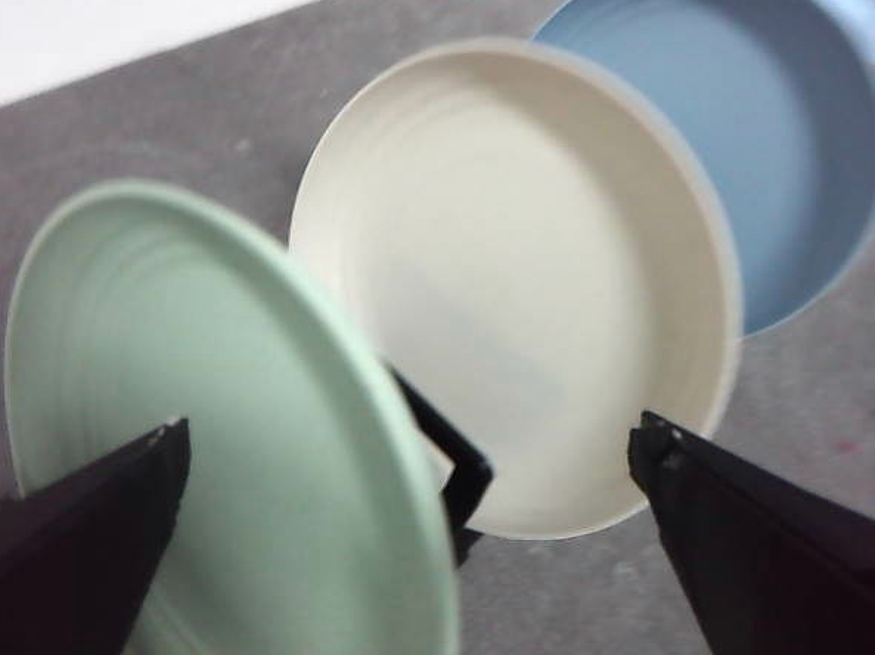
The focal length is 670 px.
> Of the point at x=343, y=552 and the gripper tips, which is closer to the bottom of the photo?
the point at x=343, y=552
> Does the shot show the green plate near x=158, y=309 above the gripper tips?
yes
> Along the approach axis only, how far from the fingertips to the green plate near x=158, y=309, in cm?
8.9 centimetres
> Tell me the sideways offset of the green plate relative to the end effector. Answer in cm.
left by 8.3 centimetres
